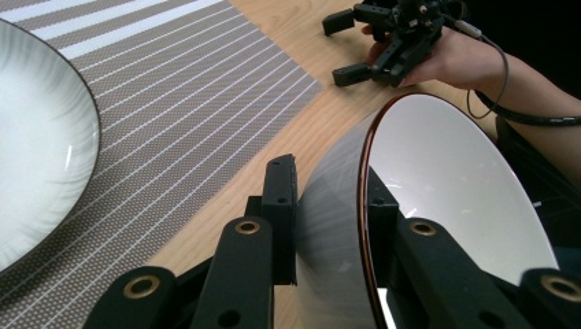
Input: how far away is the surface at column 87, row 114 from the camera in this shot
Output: 19 centimeters.
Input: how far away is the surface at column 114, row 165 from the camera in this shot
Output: The surface at column 114, row 165 sits about 21 centimeters away.
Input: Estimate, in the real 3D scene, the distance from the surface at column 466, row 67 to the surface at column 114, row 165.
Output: approx 37 centimeters
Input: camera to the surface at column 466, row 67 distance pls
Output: About 34 centimeters.
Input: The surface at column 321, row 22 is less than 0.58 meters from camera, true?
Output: Yep
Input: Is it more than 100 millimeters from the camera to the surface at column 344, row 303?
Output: Nope
